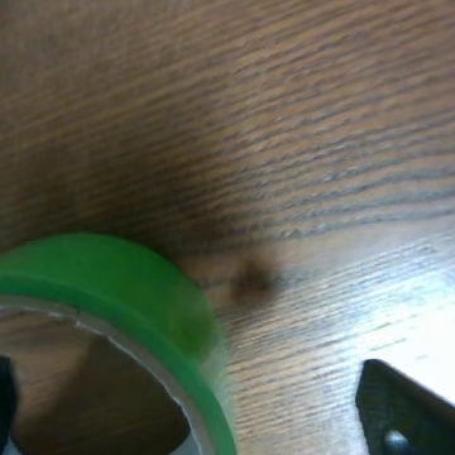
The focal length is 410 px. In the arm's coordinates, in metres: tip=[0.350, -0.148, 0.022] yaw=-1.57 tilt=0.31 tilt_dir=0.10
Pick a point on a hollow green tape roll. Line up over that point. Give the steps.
Hollow green tape roll: pixel (89, 272)
Going straight down, the gripper lands at: (187, 376)
Gap right in the picture: about -0.020 m
Gap up in the picture: about 0.026 m
Picture right, in the arm's axes = (cos(yaw), sin(yaw)) = (cos(-1.57), sin(-1.57)) = (0.001, -1.000)
Picture up, in the arm's axes = (-sin(yaw), cos(yaw)) = (1.000, 0.001)
Move = gap right * picture right + gap up * picture up = -0.020 * (0.001, -1.000) + 0.026 * (1.000, 0.001) = (0.026, 0.020) m
Target = tip + move = (0.350, -0.148) + (0.026, 0.020) = (0.376, -0.128) m
Length of the move = sqrt(0.026^2 + 0.020^2) = 0.033 m
Lined up already (within 0.02 m)? 0.033 >= 0.02, so no
